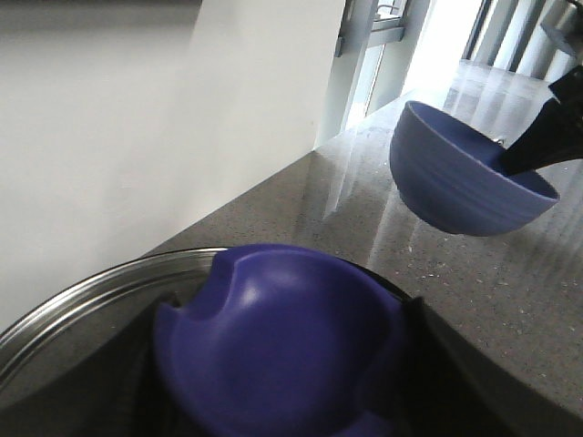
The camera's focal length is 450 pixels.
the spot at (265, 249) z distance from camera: 0.12 metres.
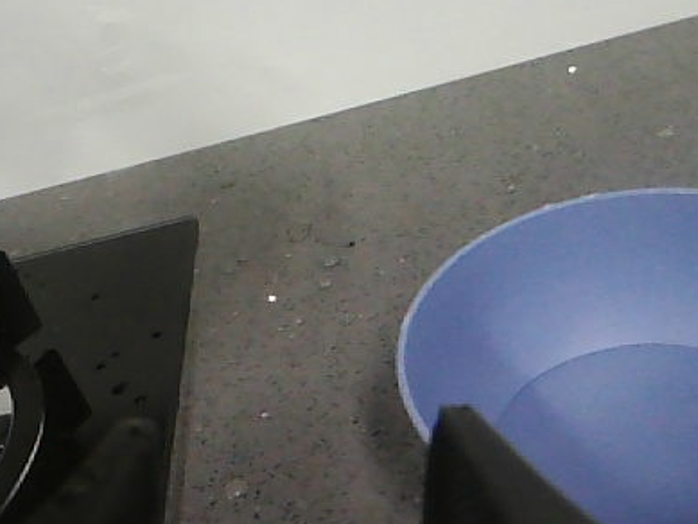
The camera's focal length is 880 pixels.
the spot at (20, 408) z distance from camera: 0.40 metres.
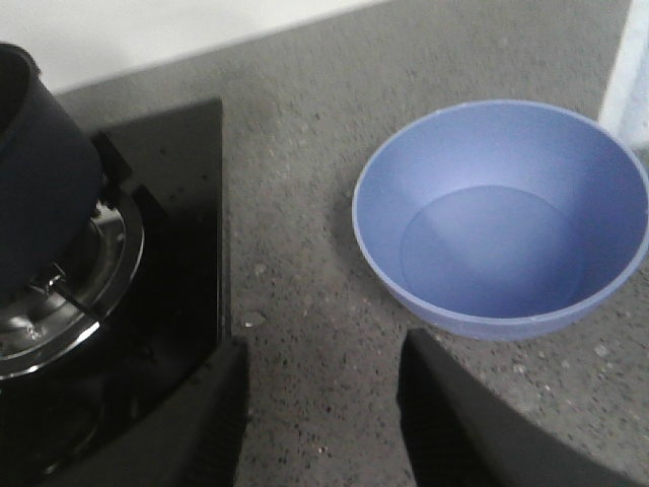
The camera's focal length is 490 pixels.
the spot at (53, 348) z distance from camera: 0.34 metres.
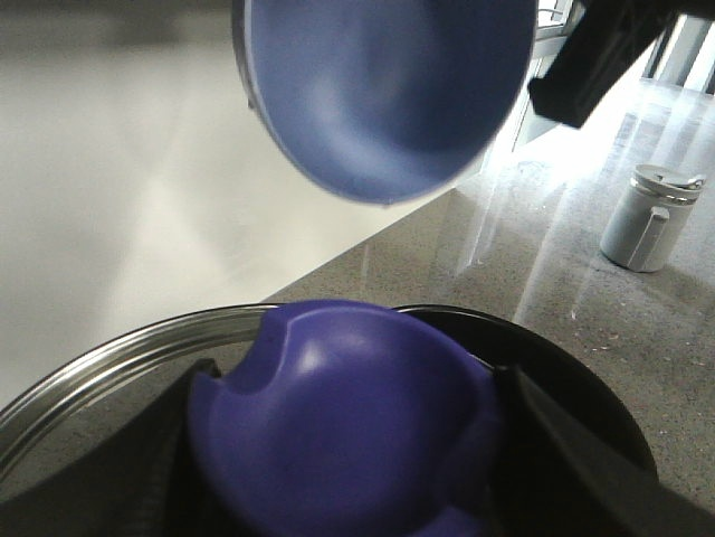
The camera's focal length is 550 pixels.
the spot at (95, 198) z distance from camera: 0.35 metres.
